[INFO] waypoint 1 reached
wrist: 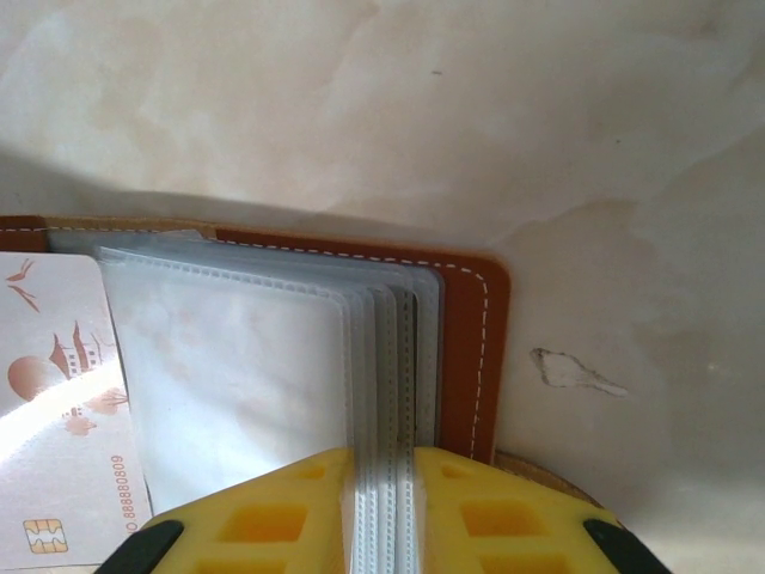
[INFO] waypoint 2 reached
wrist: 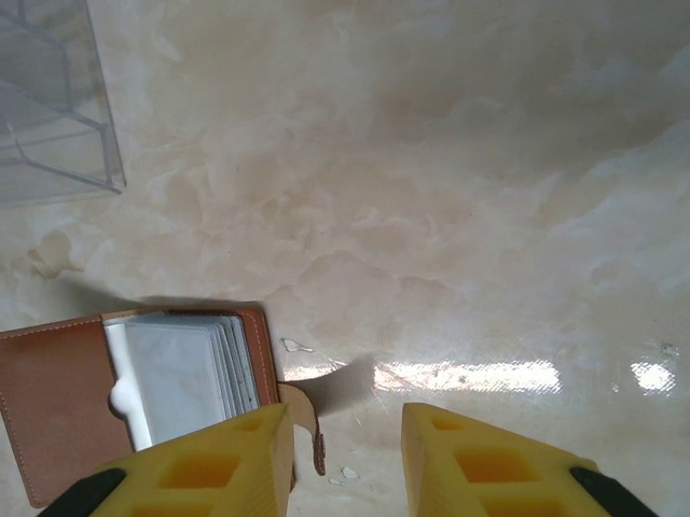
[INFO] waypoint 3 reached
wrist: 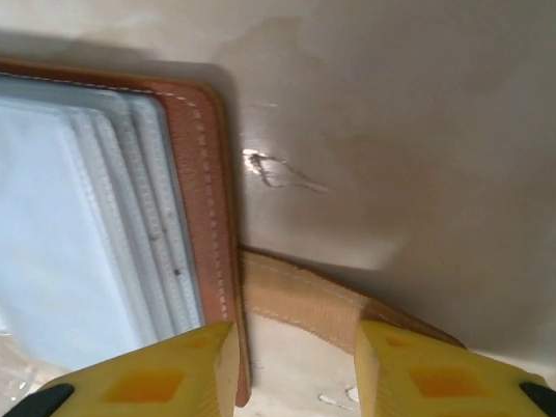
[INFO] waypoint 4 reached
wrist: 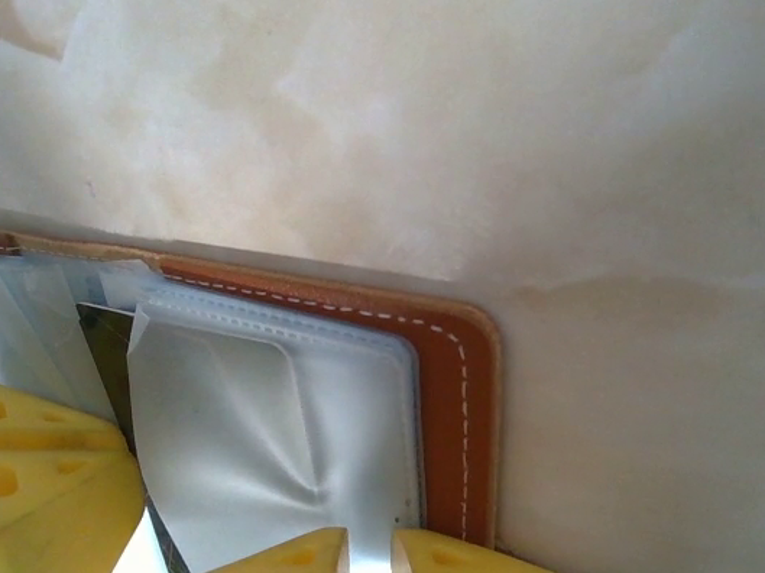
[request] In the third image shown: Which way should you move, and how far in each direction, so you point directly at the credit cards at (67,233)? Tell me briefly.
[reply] 0.05 m to the left and 0.02 m up, then it's aligned.
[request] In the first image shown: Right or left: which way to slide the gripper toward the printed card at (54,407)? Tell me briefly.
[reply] The printed card at (54,407)? left.
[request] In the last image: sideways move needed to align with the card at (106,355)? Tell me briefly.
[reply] Around 0.05 m to the left.
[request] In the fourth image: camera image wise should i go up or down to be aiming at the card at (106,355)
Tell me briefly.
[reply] In the picture, up.
